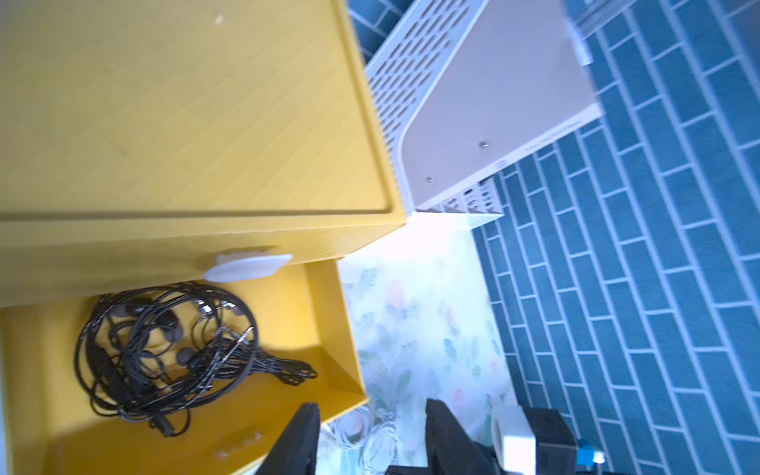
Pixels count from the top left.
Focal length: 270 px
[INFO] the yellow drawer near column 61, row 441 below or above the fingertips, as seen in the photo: Below.
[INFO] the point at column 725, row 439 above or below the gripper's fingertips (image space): Below.
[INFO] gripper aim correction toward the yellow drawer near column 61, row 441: 18.4 centimetres to the left and 7.5 centimetres down.
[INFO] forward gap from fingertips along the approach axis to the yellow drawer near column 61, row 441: 3.1 centimetres.
